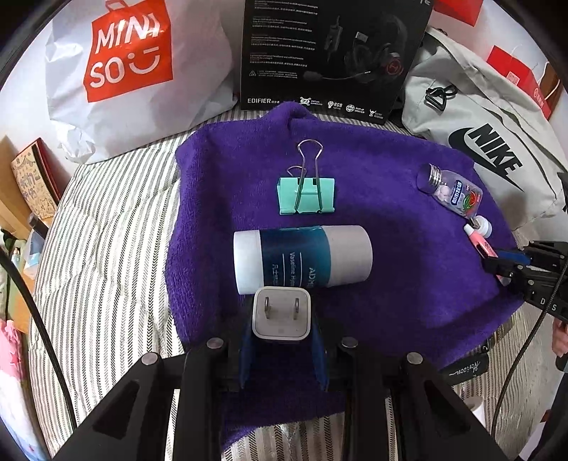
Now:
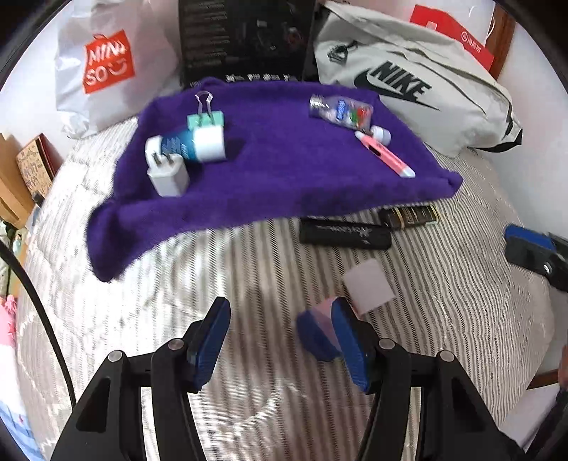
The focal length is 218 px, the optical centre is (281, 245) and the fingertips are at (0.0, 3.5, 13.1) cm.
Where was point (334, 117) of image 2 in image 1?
[445, 198]
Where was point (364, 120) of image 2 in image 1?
[473, 208]
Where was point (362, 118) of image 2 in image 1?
[473, 206]
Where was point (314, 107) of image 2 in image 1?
[431, 183]
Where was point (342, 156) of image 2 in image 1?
[463, 266]
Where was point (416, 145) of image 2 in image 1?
[508, 238]
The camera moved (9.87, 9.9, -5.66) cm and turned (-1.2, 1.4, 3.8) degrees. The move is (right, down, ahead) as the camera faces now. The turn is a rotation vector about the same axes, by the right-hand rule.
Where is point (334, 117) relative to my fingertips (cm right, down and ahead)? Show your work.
In image 1: (445, 198)
Lens distortion: too large to triangulate
Depth by eye ≈ 23.4 cm
Right of the camera ≈ 6.7 cm
Down from the camera ≈ -16.2 cm
Offset = (right, down, depth) − fingertips = (6.7, -16.2, 23.4) − (0.0, 3.5, 13.1) = (6.7, -19.7, 10.3) cm
Would the fingertips close on that exact spot? no
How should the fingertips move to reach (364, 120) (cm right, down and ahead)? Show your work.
In image 1: (473, 208)
Lens distortion: too large to triangulate
Depth by eye ≈ 22.7 cm
Right of the camera ≈ 10.4 cm
Down from the camera ≈ -15.8 cm
Offset = (right, down, depth) − fingertips = (10.4, -15.8, 22.7) − (0.0, 3.5, 13.1) = (10.4, -19.3, 9.6) cm
Would the fingertips close on that exact spot? no
